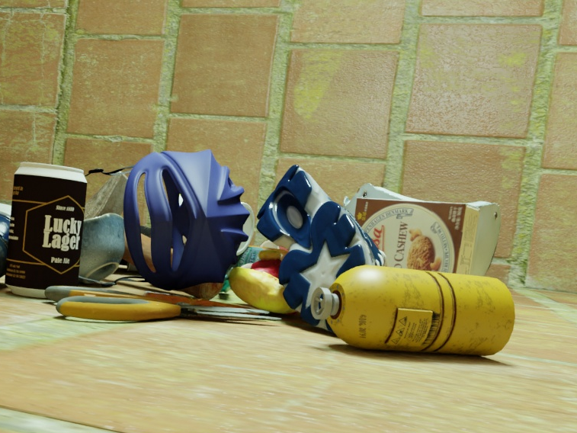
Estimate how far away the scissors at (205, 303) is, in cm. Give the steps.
Opposite edges: (143, 295), (264, 313)
True size across the view ≈ 12.9 cm
Size in pixels = √((264 - 143)² + (313 - 295)²) = 122 px
Focal length ≈ 700 px
Distance from the camera = focal length × true size / size in pixels = 700 × 12.9 / 122 = 74.0 cm
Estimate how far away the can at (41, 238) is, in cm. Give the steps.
Opposite edges: (52, 164), (39, 298)
True size across the view ≈ 13.5 cm
Size in pixels = √((52 - 39)² + (298 - 164)²) = 135 px
Distance from the camera = focal length × true size / size in pixels = 700 × 13.5 / 135 = 70.0 cm
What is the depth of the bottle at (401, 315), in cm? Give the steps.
Opposite edges: (311, 304), (515, 316)
True size across the view ≈ 17.0 cm
Size in pixels = √((515 - 311)² + (316 - 304)²) = 204 px
Distance from the camera = focal length × true size / size in pixels = 700 × 17.0 / 204 = 58.3 cm
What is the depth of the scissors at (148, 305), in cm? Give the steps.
Opposite edges: (48, 299), (280, 318)
True size across the view ≈ 21.8 cm
Size in pixels = √((280 - 48)² + (318 - 299)²) = 233 px
Distance from the camera = focal length × true size / size in pixels = 700 × 21.8 / 233 = 65.5 cm
